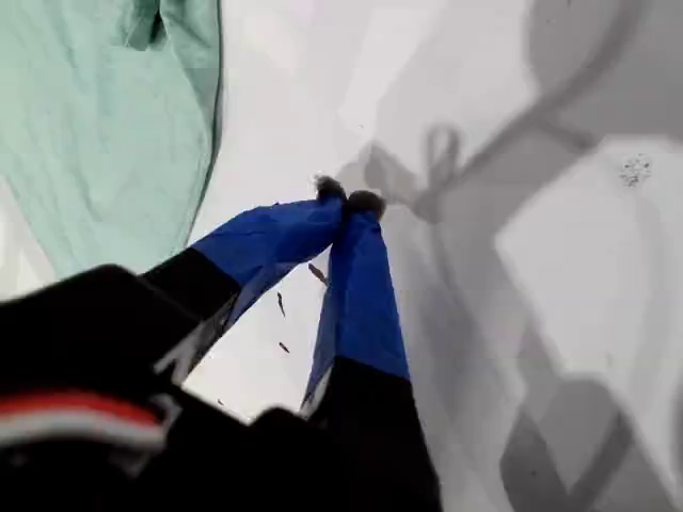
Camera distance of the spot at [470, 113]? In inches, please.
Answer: Maybe 7 inches.
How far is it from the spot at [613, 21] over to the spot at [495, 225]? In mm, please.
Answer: Best guess: 71 millimetres.
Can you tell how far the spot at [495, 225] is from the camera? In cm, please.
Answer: Roughly 19 centimetres.
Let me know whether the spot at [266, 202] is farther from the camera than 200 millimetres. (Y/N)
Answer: Y
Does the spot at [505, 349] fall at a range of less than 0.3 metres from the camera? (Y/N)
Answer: Y
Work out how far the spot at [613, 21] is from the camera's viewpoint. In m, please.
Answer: It's roughly 0.16 metres from the lens.
